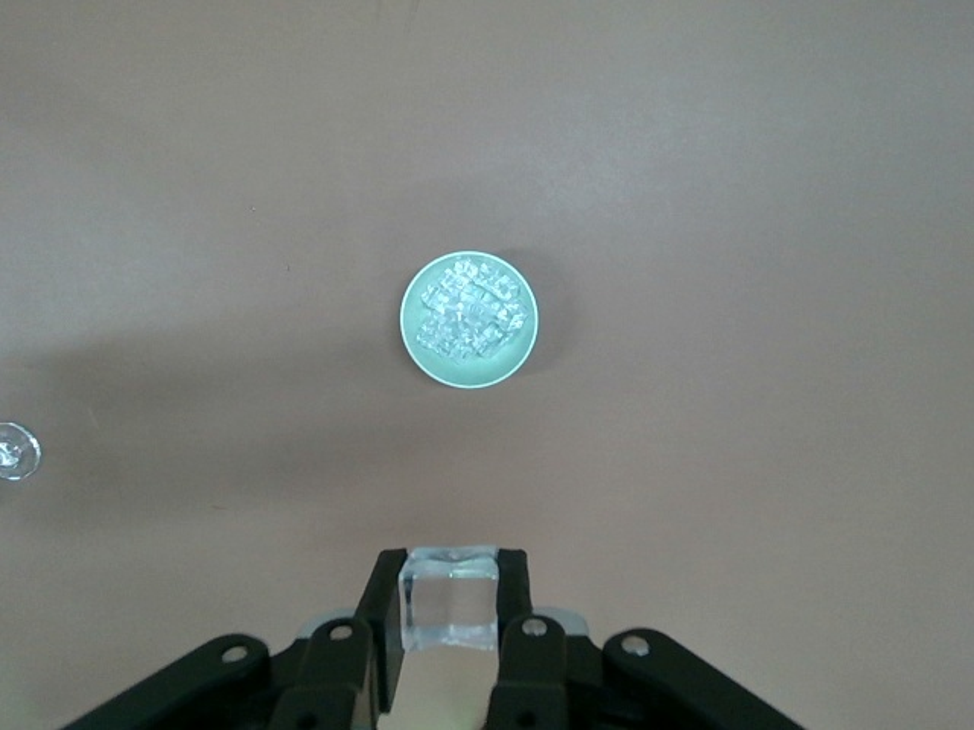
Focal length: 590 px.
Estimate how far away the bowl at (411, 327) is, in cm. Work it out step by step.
True size ≈ 13.6 cm
Edges: (401, 320), (539, 320)
Size in the image = 539 - 401 = 138 px
Depth = focal length * true size / size in the image = 590 * 13.6 / 138 = 58.1 cm
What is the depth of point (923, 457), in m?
0.64
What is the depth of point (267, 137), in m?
0.59
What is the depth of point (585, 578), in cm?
67.9
